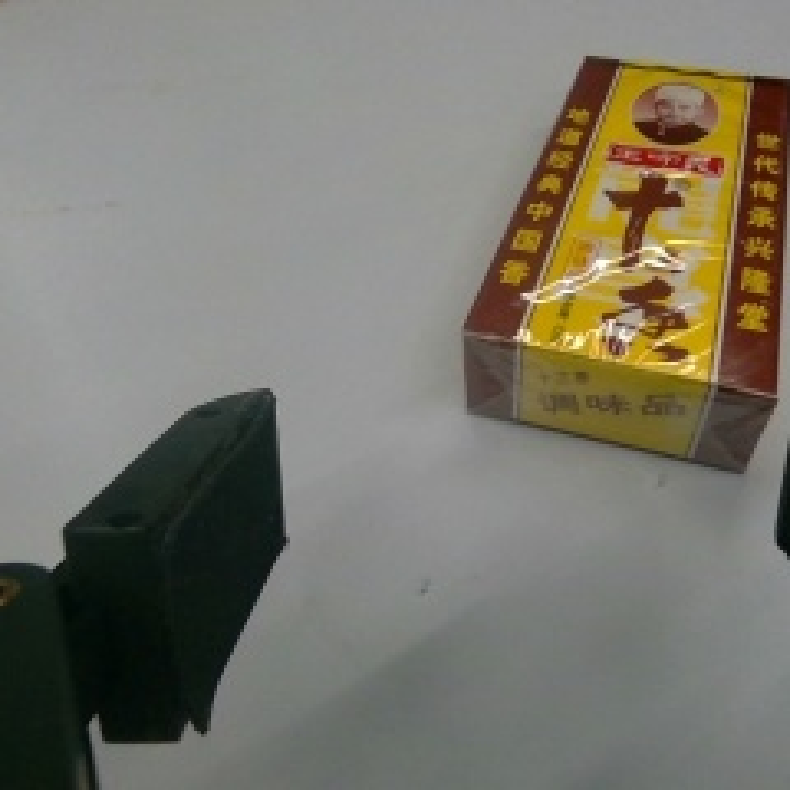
Before I do anything, I need to know how wide the box is. A rough figure will do. Tell me briefly. About 2 inches.
From the camera, how far is the box? A rough figure will do. Tell me briefly. Estimated at 5 inches.
